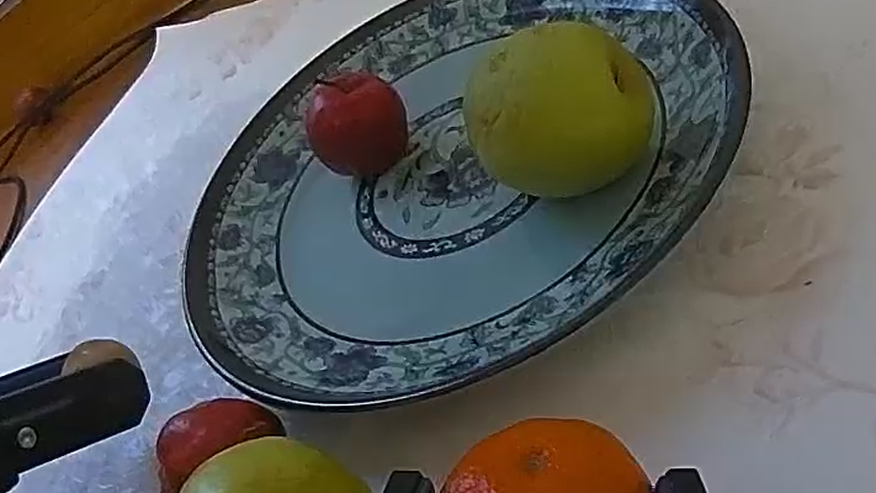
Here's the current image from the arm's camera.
<question>Compare the depth of the green apple @ (x=557, y=100) and the red apple @ (x=359, y=127). Which is farther? Format: JSON</question>
<answer>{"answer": "red apple"}</answer>
<question>how wide the green apple @ (x=557, y=100) is in millimetres? Format: JSON</question>
<answer>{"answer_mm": 45}</answer>
<question>Guess how far the red fruit @ (x=194, y=434) is from the lens. In millimetres, please. Format: JSON</question>
<answer>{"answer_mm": 160}</answer>
